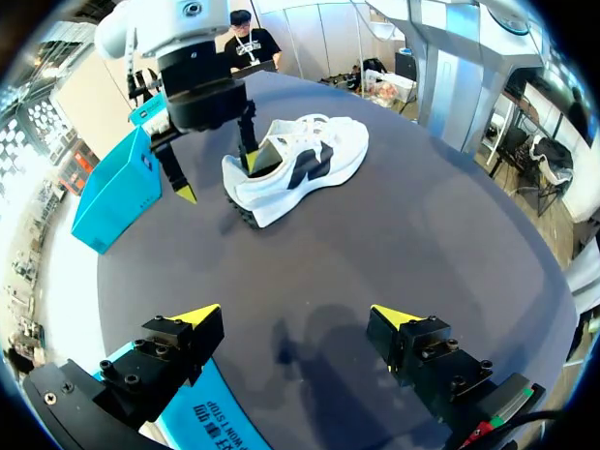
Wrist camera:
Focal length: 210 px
Input: Tell which is farther away: the spot at pixel column 283, row 54 or the spot at pixel column 160, row 116.
Output: the spot at pixel column 283, row 54
Input: Could you estimate how much farther the spot at pixel column 357, row 242 is from the camera than the spot at pixel column 186, row 86, in mm?
Output: 160 millimeters
Input: Tell me how far into the scene the spot at pixel column 400, row 172 sits, measured from the camera. Answer in mm.
Output: 347 millimeters
Input: Where along the depth axis is the spot at pixel column 345, row 161, counting from the camera, in mm?
Output: 332 millimeters
Input: Is the spot at pixel column 342, row 340 at less than 100 millimeters from the camera?
Output: no
